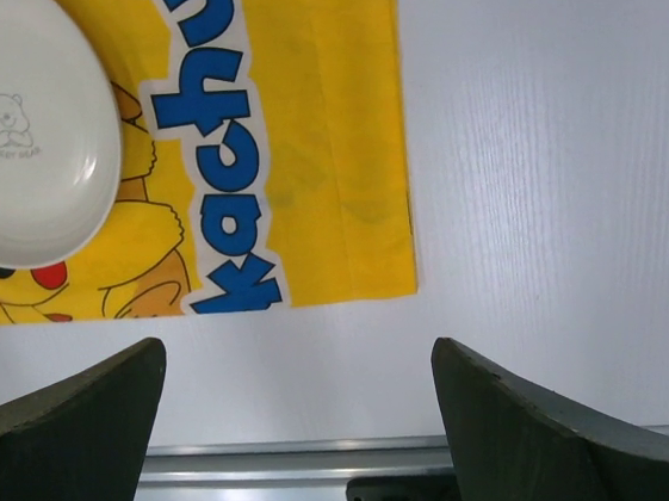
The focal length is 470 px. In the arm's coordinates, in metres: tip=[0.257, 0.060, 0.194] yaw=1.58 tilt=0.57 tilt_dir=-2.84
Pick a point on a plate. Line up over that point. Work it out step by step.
Plate: pixel (24, 125)
Spot straight below the gripper: (348, 223)
Error right in the image: about -0.231 m
Error up in the image: about 0.061 m
Image right, in the arm's axes = (cos(yaw), sin(yaw)) = (cos(1.58), sin(1.58)) = (-0.009, 1.000)
Image up, in the arm's axes = (-sin(yaw), cos(yaw)) = (-1.000, -0.009)
Move = error right * image right + error up * image up = -0.231 * (-0.009, 1.000) + 0.061 * (-1.000, -0.009) = (-0.059, -0.232) m
Target = tip + move = (0.257, 0.060) + (-0.059, -0.232) = (0.198, -0.172) m
Distance to move = sqrt((-0.059)^2 + (-0.232)^2) = 0.239 m
Lined up to begin with (within 0.02 m)? 0.239 >= 0.02, so no
